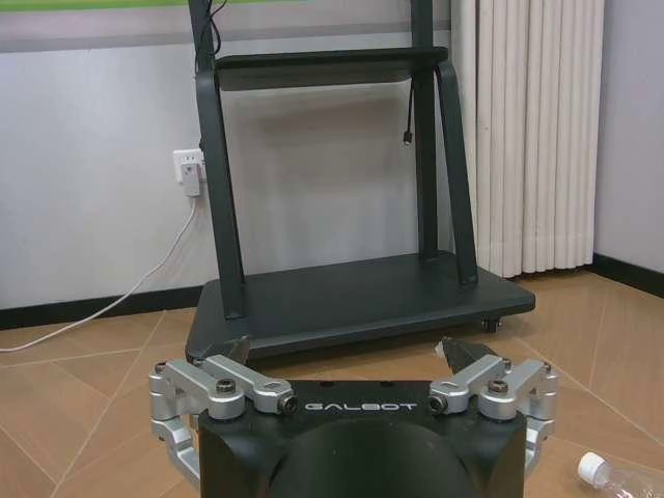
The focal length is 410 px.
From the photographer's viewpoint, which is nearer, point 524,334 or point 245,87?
point 524,334

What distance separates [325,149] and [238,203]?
0.924 ft

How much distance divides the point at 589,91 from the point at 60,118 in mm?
1342

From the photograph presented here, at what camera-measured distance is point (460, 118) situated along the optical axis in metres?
0.897

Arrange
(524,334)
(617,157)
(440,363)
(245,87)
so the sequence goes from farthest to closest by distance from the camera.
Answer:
(617,157)
(245,87)
(524,334)
(440,363)

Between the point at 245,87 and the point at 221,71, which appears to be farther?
the point at 245,87

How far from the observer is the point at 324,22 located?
3.429ft

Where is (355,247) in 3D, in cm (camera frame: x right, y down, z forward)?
(8.4, -1.2, 119.7)

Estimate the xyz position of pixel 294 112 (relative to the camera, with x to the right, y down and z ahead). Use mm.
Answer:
(-87, -371, 1084)

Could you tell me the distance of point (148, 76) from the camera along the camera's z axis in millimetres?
1014

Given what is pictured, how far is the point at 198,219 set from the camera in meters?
1.114

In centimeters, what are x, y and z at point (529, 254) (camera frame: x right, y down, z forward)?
(55.9, 0.9, 111.3)

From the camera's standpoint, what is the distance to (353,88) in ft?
3.583

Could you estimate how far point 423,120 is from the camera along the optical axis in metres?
1.021

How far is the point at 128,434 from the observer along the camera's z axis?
2.106 feet

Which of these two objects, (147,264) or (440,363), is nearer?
(440,363)

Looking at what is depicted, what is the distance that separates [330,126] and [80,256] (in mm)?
764

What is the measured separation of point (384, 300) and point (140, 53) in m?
0.844

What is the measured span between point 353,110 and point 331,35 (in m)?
0.195

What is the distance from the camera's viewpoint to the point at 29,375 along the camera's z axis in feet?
2.792

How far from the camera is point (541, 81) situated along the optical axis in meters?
1.012

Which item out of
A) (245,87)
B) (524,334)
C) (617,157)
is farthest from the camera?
(617,157)

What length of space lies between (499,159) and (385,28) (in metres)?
0.458
